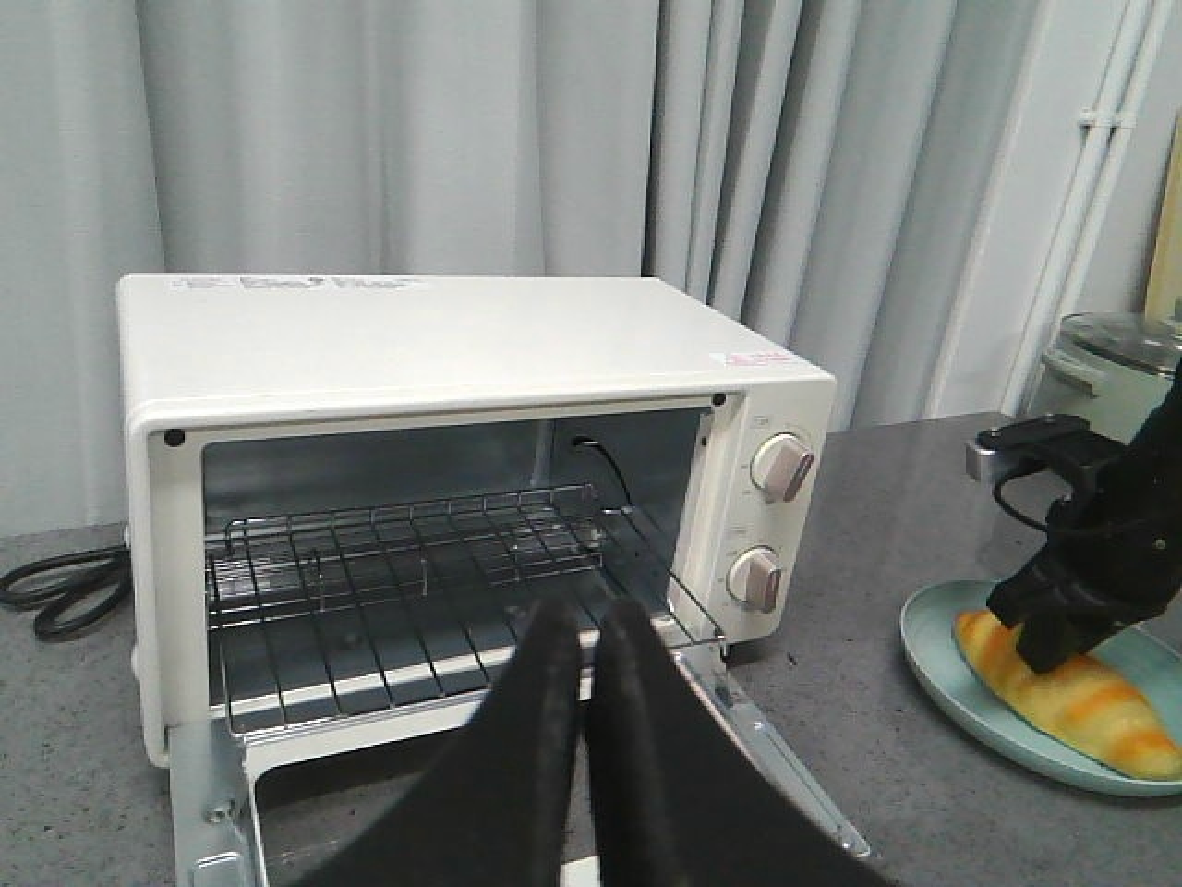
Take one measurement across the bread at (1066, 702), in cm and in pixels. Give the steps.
Physical size ≈ 5.5 cm
Opposite edges: (1049, 735), (1090, 657)
Apparent size = sqrt((1090 - 1049)^2 + (735 - 657)^2) = 88 px
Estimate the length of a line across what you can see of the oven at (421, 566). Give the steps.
Physical size ≈ 35.4 cm
Opposite edges: (134, 583), (796, 546)
Apparent size = sqrt((796 - 134)^2 + (583 - 546)^2) = 663 px
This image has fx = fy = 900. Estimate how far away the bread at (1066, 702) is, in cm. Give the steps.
Depth = focal length * physical size / apparent size = 900 * 5.5 / 88 = 56.2 cm
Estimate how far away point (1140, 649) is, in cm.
62.3
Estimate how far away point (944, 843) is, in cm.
46.4
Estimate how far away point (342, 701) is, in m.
0.45
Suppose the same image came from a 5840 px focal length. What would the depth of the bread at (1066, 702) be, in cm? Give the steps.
Depth = focal length * physical size / apparent size = 5840 * 5.5 / 88 = 365.0 cm
